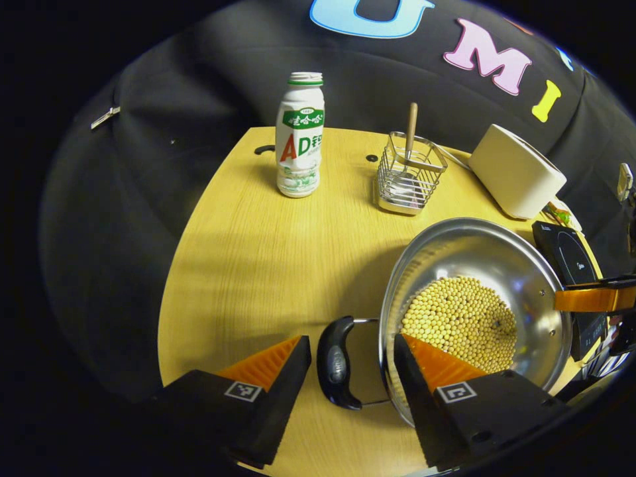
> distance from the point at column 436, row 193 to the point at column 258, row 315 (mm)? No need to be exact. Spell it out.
three hundred seventy-one millimetres
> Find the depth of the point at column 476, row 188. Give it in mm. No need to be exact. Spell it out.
three hundred eighty-two millimetres
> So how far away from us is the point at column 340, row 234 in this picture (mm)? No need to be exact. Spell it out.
two hundred seventy millimetres
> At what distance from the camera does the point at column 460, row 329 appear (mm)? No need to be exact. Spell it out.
one hundred seventy-five millimetres
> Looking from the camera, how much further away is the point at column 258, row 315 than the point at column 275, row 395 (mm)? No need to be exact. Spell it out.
one hundred twenty-six millimetres
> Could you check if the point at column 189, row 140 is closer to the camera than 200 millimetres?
no
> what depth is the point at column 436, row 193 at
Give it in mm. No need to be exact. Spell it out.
three hundred forty-seven millimetres
